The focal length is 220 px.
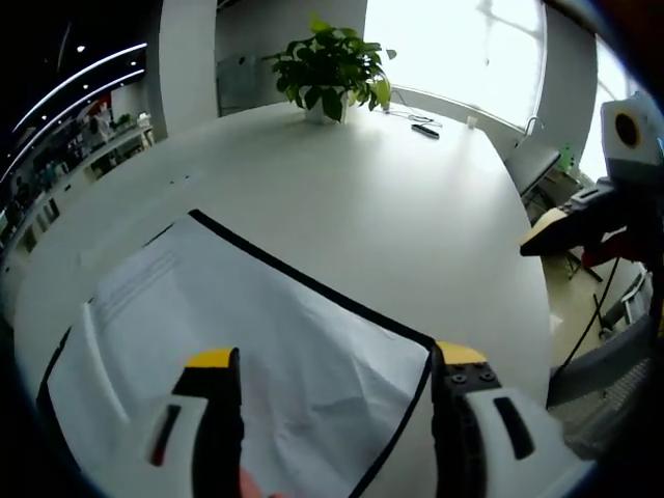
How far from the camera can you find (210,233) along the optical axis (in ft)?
0.699

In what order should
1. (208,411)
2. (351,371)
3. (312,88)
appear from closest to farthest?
(208,411), (351,371), (312,88)

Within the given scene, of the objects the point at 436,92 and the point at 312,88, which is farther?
the point at 436,92

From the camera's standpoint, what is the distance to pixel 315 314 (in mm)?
147

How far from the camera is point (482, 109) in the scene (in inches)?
54.77

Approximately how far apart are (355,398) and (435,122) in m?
1.180

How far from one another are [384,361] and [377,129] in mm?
650

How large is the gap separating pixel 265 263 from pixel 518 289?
276 millimetres

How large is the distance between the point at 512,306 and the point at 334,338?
18.8 centimetres

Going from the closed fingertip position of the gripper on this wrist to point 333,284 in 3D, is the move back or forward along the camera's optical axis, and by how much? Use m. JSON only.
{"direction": "forward", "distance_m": 0.067}

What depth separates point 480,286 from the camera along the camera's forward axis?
185 millimetres

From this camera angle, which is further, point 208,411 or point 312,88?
point 312,88

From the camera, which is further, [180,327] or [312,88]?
[312,88]

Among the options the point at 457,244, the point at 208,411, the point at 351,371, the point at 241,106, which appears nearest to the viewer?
the point at 208,411

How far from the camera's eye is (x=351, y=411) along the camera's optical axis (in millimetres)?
100

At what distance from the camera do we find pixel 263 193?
0.282 m

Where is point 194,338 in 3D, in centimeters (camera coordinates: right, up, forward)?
(-10.3, -6.6, 12.7)

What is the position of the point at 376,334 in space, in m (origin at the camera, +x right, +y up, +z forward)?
(0.028, -0.059, 0.141)

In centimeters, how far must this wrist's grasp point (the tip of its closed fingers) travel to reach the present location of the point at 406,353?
4.9

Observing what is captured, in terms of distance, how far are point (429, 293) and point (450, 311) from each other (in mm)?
27

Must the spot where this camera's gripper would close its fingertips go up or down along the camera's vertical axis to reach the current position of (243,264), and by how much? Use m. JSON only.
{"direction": "up", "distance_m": 0.046}

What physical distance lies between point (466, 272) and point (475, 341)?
79 mm

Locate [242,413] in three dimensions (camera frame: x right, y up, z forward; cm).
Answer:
(-5.6, -9.9, 9.5)

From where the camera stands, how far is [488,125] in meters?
1.426

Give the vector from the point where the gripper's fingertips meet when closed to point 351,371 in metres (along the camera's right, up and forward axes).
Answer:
(0.006, -0.015, 0.001)

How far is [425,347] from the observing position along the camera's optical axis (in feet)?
0.469

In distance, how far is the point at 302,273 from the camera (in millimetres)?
190
